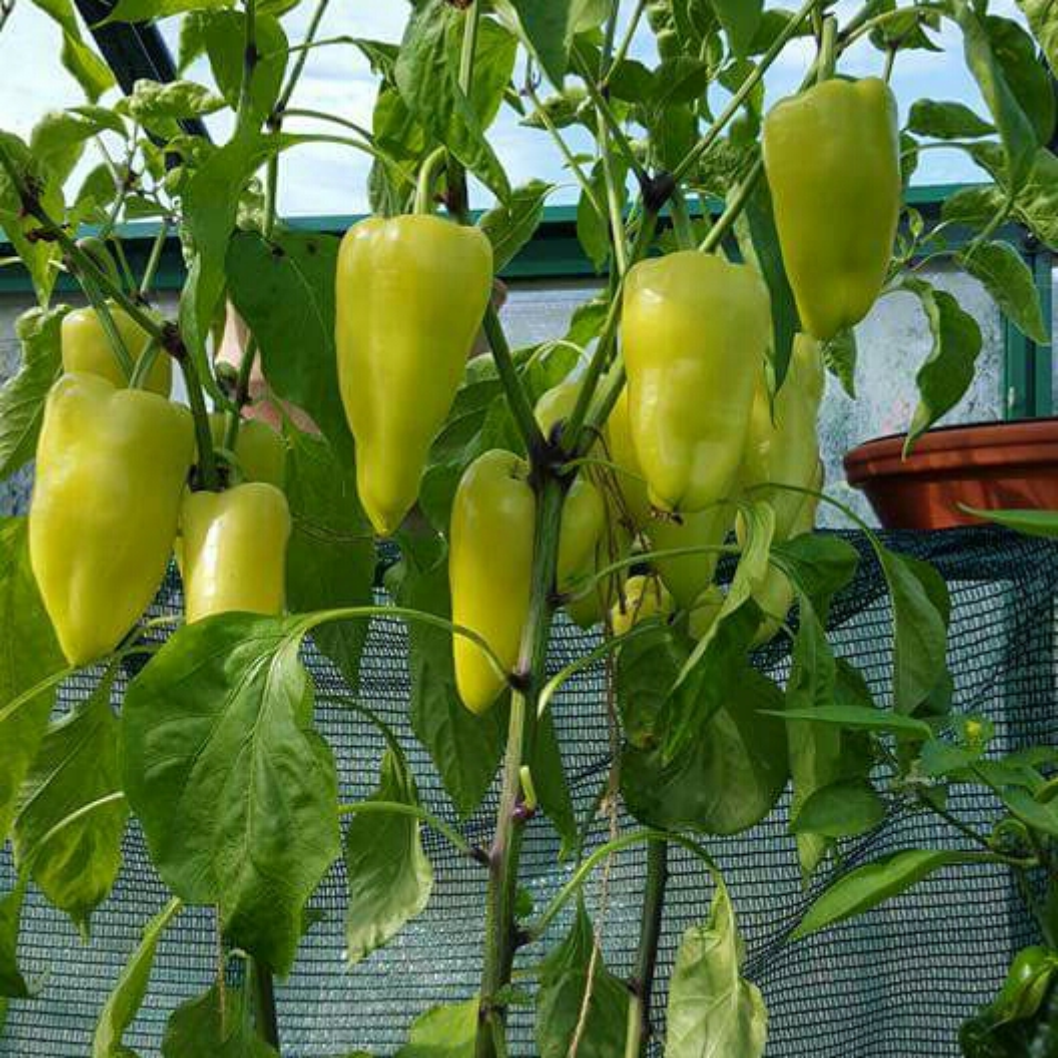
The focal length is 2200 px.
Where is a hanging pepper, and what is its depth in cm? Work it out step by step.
Pixel: (403, 345)
Edges: (379, 530), (423, 217)
Size in the image = √((423 - 379)² + (530 - 217)²) = 316 px
True size ≈ 11.1 cm
Depth = focal length × true size / size in the image = 2200 × 11.1 / 316 = 77.3 cm
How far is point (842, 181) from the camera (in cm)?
76.1
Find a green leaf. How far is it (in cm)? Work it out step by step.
Pixel: (235, 778)
Edges: (211, 618), (275, 970)
Size in the image = √((275 - 211)² + (970 - 618)²) = 358 px
True size ≈ 12.1 cm
Depth = focal length × true size / size in the image = 2200 × 12.1 / 358 = 74.4 cm
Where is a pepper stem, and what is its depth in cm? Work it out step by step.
Pixel: (828, 51)
Edges: (822, 83), (832, 15)
Size in the image = √((832 - 822)² + (83 - 15)²) = 69 px
True size ≈ 2.5 cm
Depth = focal length × true size / size in the image = 2200 × 2.5 / 69 = 79.7 cm
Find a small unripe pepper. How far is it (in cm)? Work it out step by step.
Pixel: (489, 570)
Edges: (479, 712), (499, 449)
Size in the image = √((499 - 479)² + (712 - 449)²) = 264 px
True size ≈ 9.8 cm
Depth = focal length × true size / size in the image = 2200 × 9.8 / 264 = 81.7 cm
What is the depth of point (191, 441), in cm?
81.1
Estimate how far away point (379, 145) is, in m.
0.89
